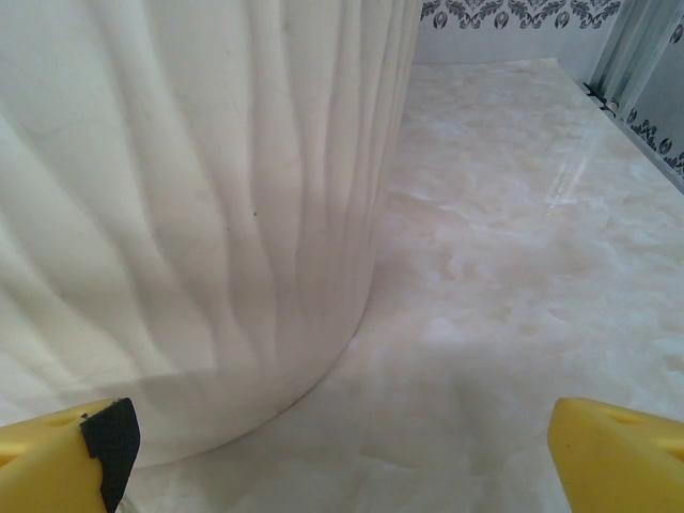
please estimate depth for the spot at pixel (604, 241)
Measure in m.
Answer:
about 0.26 m
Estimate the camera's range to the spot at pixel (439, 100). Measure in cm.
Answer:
about 38 cm
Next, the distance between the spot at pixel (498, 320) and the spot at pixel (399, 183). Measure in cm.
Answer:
about 12 cm
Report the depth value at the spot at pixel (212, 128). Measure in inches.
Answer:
about 3 in
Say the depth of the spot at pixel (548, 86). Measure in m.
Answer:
about 0.40 m
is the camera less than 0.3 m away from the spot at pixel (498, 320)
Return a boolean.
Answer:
true
